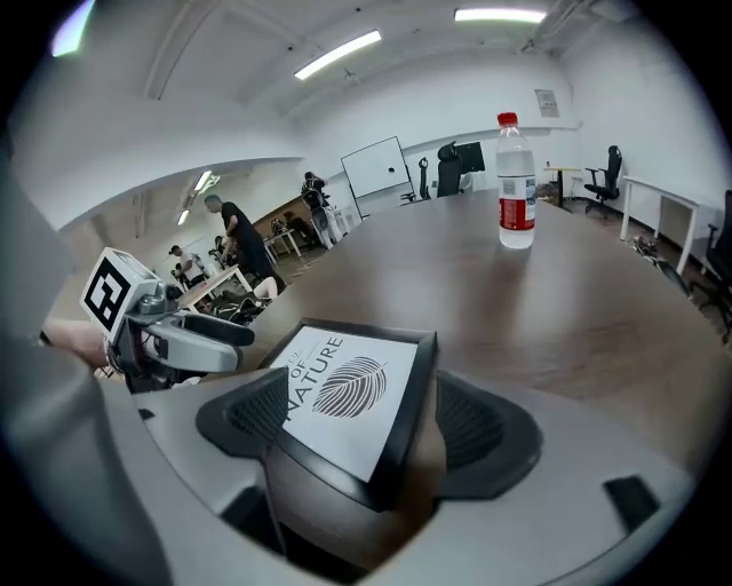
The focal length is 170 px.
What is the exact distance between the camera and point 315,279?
0.43 metres

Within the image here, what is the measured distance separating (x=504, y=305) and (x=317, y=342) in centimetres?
23.8

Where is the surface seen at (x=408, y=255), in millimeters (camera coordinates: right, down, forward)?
(99, -71, 363)

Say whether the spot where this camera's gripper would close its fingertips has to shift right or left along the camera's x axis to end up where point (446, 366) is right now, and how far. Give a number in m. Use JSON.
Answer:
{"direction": "right", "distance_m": 0.084}

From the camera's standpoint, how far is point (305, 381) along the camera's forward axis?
17.0 cm

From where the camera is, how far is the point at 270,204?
4.27 meters

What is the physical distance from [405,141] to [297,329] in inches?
148.75

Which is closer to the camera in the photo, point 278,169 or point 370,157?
point 370,157

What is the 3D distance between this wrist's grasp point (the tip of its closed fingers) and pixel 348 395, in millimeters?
59

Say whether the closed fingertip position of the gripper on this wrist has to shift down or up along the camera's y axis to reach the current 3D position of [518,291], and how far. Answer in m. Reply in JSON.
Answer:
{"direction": "up", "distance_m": 0.050}

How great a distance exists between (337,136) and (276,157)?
4.325 ft

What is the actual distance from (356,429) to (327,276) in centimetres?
34.7

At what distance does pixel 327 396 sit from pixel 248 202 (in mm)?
6149

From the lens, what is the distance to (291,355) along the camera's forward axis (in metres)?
0.21

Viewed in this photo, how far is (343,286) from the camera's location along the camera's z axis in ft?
1.13

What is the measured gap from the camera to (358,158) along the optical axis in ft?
9.73

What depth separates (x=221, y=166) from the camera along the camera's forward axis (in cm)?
180.5

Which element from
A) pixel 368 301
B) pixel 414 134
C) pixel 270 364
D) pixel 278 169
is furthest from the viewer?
pixel 278 169

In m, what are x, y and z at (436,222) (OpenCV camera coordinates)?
(0.230, -0.208, 0.501)

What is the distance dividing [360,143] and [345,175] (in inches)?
28.47

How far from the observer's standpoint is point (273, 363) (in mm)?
207

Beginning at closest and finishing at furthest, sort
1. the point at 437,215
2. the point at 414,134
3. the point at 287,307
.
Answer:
1. the point at 287,307
2. the point at 437,215
3. the point at 414,134

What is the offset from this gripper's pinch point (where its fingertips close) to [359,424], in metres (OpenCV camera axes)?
(0.004, 0.056, 0.012)

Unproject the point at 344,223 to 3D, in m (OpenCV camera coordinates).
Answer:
(-0.388, -1.382, 3.539)

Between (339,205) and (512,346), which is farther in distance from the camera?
(339,205)

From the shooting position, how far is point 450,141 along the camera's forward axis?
2402 millimetres

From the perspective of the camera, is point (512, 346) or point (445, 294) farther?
point (445, 294)
